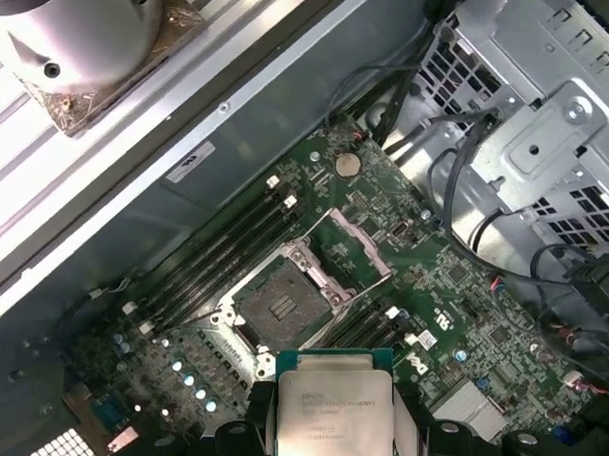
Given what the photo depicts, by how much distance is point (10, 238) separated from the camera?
35.5 centimetres

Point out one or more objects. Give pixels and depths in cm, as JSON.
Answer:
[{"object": "chip", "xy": [334, 421], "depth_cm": 14.9}, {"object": "socket", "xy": [282, 303], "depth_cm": 32.3}, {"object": "board", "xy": [469, 297], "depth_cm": 32.2}, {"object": "cover", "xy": [355, 234], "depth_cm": 32.8}]

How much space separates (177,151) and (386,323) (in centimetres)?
20.8

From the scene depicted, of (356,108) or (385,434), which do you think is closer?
(385,434)

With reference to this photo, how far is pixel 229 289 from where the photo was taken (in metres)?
0.327

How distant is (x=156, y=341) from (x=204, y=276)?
0.063 m

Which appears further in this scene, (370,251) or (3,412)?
(370,251)

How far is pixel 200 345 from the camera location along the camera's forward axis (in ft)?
1.057

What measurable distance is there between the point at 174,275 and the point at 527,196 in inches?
10.22

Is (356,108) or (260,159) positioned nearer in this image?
(260,159)

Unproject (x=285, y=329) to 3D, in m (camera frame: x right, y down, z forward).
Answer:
(-0.015, 0.080, 0.320)

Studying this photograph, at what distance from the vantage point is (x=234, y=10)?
0.369 m

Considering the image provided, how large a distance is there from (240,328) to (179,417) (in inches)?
3.36

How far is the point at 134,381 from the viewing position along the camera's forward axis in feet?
1.060

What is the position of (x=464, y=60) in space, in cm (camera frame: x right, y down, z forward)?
(10.7, -11.2, 27.5)

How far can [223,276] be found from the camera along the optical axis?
0.324 metres

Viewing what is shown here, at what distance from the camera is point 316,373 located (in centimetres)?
15.2

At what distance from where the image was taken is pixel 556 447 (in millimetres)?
99
